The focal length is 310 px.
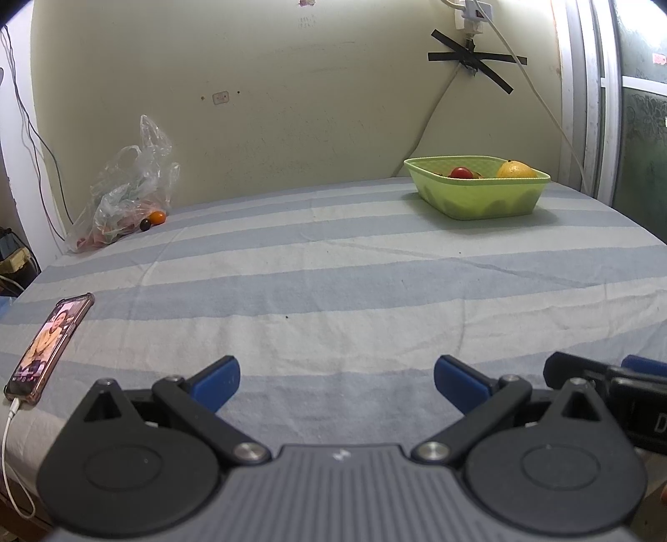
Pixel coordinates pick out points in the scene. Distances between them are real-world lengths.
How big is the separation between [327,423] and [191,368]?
111mm

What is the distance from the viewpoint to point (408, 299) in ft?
0.799

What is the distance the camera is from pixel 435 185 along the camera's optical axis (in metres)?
0.352

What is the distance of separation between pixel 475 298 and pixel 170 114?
667mm

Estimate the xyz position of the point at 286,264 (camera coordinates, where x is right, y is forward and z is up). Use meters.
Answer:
(-0.055, 0.311, 0.022)

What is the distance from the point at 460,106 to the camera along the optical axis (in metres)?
0.530

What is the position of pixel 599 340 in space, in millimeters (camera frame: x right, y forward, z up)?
(196, 173, -41)

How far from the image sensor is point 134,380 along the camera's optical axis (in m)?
0.196

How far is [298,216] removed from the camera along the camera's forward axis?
429 millimetres

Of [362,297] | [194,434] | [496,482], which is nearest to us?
[496,482]

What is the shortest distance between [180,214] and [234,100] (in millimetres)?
260

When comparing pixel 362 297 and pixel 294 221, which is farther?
pixel 294 221

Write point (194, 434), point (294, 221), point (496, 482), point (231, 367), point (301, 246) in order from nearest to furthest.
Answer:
point (496, 482), point (194, 434), point (231, 367), point (301, 246), point (294, 221)

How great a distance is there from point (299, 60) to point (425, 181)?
0.371 m

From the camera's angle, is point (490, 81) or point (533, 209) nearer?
point (533, 209)

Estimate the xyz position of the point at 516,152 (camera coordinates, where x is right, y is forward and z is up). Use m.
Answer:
(0.400, 0.578, 0.306)

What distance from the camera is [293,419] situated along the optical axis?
0.548 ft

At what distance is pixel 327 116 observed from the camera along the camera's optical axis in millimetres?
548

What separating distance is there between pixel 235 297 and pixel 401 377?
167mm

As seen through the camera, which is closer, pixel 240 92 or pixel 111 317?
pixel 111 317

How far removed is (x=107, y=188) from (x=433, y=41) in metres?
0.728

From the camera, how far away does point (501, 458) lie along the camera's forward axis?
48mm

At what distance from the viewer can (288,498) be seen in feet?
0.142
